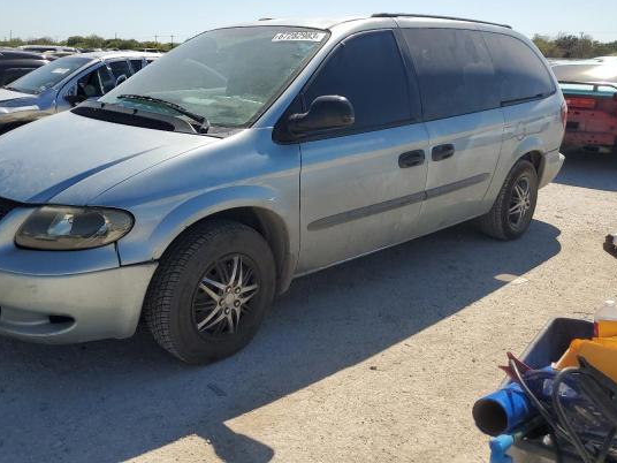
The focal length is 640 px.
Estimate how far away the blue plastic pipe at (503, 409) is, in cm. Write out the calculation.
Opposite edges: (475, 425), (528, 398)
True span: about 18.4 cm
Apparent span = sqrt((528 - 475)^2 + (425 - 398)^2) = 59 px
Distance = focal length * true span / apparent span = 640 * 18.4 / 59 = 199.6 cm
